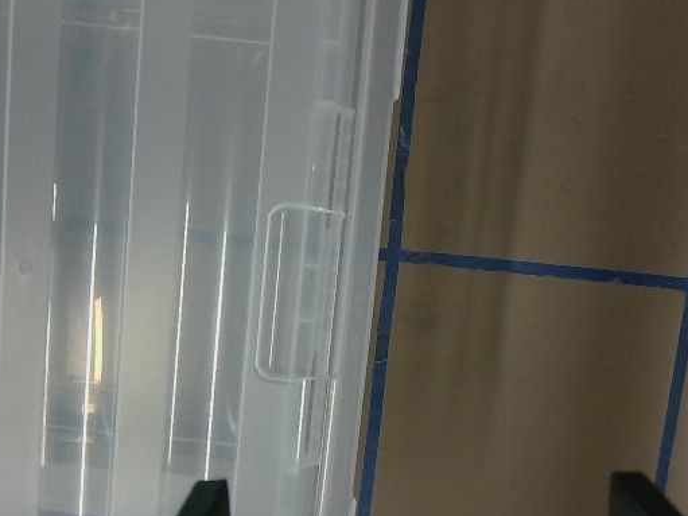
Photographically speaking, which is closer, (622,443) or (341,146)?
(341,146)

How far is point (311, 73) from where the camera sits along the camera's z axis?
16.52 inches

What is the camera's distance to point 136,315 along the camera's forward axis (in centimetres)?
44.3

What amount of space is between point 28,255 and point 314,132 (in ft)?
0.704

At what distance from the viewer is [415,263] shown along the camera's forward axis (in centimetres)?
47.3

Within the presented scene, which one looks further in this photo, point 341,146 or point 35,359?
point 35,359

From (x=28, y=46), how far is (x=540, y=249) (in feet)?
1.266

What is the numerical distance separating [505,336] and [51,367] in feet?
1.091

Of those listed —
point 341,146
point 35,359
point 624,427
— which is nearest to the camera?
point 341,146

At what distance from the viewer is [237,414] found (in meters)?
0.448

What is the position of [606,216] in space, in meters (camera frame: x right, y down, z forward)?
(0.200, -0.032, 0.465)

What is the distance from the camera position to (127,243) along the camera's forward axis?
438mm

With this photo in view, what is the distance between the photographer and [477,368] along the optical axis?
48.1cm

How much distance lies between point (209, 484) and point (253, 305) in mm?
297

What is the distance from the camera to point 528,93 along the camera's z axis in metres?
0.457

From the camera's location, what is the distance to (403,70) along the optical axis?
451 mm

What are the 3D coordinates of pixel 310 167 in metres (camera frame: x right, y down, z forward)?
(-0.023, -0.061, 0.424)

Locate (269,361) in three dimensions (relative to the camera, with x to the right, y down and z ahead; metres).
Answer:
(-0.052, 0.072, 0.437)

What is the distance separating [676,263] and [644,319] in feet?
0.163

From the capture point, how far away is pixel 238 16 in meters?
0.423

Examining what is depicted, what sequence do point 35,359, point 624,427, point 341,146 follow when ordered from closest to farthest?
point 341,146 → point 35,359 → point 624,427

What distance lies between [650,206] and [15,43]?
18.25 inches
